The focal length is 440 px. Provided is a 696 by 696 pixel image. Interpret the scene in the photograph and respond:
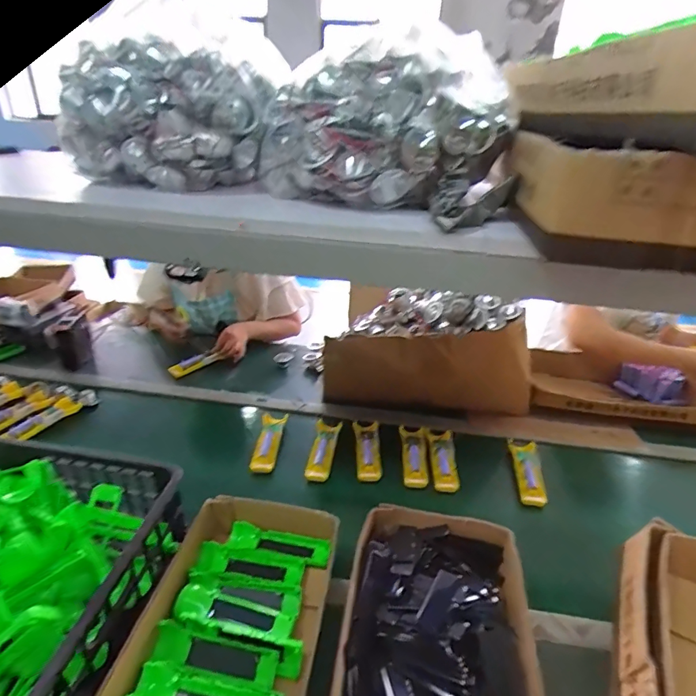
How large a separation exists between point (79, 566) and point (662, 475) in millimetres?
1280

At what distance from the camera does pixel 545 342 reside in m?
1.436

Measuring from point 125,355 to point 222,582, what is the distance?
0.787 meters

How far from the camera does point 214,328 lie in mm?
1336

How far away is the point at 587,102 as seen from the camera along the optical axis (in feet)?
1.241

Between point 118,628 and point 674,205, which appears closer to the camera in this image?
point 674,205

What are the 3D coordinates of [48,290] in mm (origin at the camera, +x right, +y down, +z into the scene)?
(-950, -184, 1412)

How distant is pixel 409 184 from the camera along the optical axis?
0.489 meters

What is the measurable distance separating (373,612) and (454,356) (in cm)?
52.1

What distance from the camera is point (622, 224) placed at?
0.327 metres

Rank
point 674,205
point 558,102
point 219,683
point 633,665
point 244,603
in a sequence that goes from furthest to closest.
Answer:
point 244,603 > point 219,683 > point 633,665 > point 558,102 > point 674,205

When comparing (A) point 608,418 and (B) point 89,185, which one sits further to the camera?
(A) point 608,418

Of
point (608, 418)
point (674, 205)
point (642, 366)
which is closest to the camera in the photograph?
point (674, 205)

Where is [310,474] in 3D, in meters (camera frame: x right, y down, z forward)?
(-0.072, 0.246, 0.865)

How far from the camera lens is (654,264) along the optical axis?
1.136ft

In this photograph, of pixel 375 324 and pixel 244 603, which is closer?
pixel 244 603

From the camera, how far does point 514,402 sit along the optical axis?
1043 mm

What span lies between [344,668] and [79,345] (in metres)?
1.011

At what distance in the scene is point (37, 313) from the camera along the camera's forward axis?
1240 mm

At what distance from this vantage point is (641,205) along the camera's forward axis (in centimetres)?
31.9

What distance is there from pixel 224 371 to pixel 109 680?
777 mm

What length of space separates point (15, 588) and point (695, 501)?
53.54 inches

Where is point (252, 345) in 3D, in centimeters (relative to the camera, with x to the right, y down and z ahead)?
(-26.8, -0.6, 124.4)
